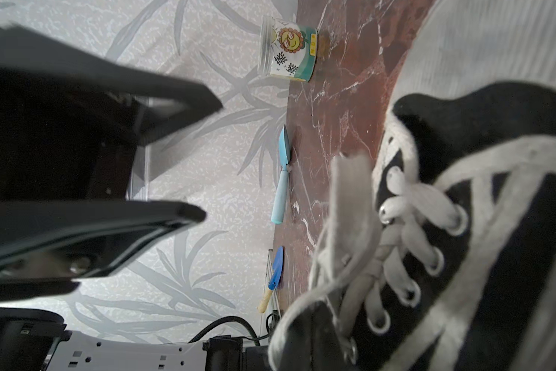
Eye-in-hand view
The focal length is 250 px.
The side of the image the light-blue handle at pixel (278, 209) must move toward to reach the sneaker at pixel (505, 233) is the right.
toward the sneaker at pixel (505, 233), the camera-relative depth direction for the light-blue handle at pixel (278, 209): closer
